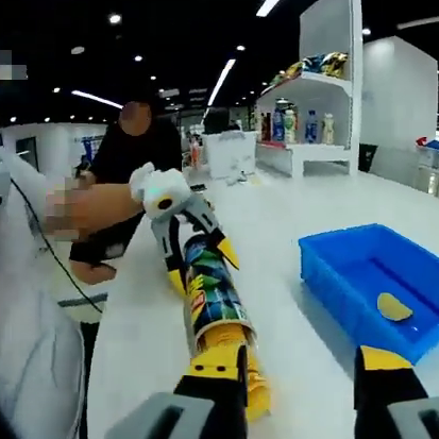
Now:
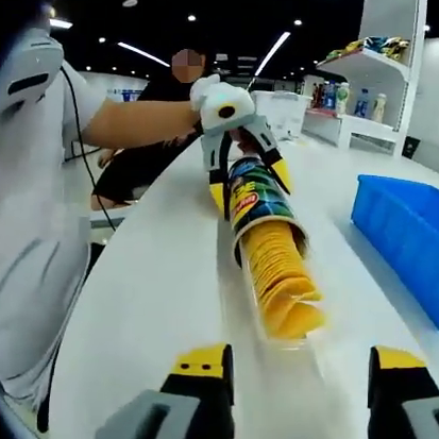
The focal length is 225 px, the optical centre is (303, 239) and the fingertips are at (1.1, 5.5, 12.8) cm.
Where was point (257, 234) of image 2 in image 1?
[211, 337]
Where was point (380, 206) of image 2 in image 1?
[323, 270]
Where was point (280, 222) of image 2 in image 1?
[227, 324]
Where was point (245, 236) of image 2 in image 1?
[201, 339]
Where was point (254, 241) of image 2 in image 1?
[210, 343]
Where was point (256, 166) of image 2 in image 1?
[204, 249]
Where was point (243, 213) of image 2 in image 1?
[196, 315]
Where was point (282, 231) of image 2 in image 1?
[230, 330]
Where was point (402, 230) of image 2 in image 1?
[342, 296]
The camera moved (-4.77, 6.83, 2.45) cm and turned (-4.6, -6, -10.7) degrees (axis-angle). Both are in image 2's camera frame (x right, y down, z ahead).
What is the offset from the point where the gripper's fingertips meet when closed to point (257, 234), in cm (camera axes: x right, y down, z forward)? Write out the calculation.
In image 1: (211, 337)
Lens distortion: too large to triangulate
Depth ≈ 17.0 cm
Right of the camera = (x - centre x) * depth / focal length = (257 - 303) * 17.0 / 225 = -3.5 cm
Down from the camera = (y - centre y) * depth / focal length = (234 - 239) * 17.0 / 225 = -0.4 cm
From the fingertips = (right, down, depth) - fingertips = (-3.5, -0.4, 17.0) - (1.1, 5.5, 12.8) = (-4.6, -5.9, 4.2) cm
Between the fingers? no
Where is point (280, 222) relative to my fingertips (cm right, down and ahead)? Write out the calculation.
In image 1: (227, 324)
Lens distortion: too large to triangulate
Depth ≈ 18.0 cm
Right of the camera = (x - centre x) * depth / focal length = (280 - 303) * 18.0 / 225 = -1.8 cm
Down from the camera = (y - centre y) * depth / focal length = (222 - 239) * 18.0 / 225 = -1.4 cm
From the fingertips = (right, down, depth) - fingertips = (-1.8, -1.4, 18.0) - (1.1, 5.5, 12.8) = (-2.9, -6.9, 5.2) cm
Between the fingers? no
